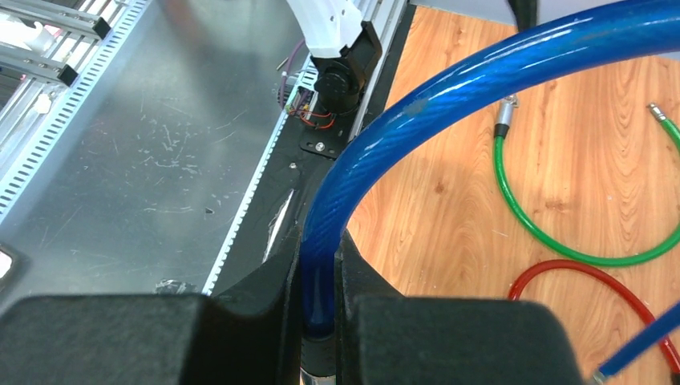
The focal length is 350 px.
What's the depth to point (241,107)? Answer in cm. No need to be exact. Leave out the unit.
57
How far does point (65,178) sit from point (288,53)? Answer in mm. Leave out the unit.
414
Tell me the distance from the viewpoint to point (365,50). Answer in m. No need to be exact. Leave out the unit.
0.44
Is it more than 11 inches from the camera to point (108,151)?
Yes.
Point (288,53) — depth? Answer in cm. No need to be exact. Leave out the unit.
61
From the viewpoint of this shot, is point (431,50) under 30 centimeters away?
No.
